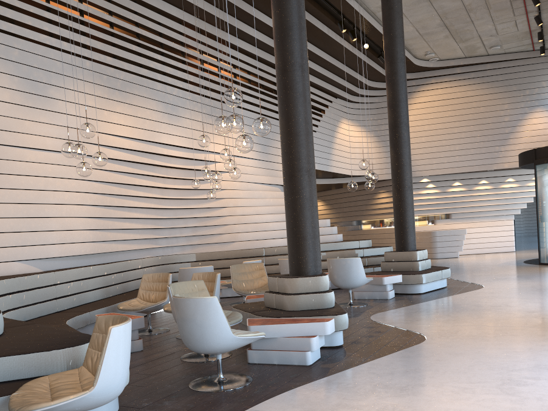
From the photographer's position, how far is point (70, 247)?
7.41 meters

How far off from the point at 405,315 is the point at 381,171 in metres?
11.3

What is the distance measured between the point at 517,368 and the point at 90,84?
22.2ft

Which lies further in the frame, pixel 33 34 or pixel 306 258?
pixel 33 34

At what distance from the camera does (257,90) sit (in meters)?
12.7

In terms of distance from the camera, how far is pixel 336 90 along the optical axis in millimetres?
16330

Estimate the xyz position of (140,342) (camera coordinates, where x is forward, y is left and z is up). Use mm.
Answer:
(5843, 1486, -1527)

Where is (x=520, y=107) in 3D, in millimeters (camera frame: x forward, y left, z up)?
(16783, -7546, 2982)

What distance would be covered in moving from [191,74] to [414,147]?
938 cm

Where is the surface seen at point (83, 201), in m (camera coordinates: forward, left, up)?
(7.73, 2.74, 0.05)

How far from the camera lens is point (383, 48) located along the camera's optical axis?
48.7ft

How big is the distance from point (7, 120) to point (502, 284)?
8.32 meters

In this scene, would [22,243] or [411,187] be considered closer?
[22,243]

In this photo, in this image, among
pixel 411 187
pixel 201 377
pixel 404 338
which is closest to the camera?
pixel 201 377

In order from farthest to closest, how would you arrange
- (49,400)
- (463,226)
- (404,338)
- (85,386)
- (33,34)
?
(463,226), (33,34), (404,338), (85,386), (49,400)

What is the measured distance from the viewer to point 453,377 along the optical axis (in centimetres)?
405

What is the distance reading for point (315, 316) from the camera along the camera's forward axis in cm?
532

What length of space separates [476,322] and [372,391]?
9.53 ft

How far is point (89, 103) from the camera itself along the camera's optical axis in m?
7.97

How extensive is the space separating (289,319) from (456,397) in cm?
193

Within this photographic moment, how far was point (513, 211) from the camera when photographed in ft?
59.7

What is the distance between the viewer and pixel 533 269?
39.1 ft
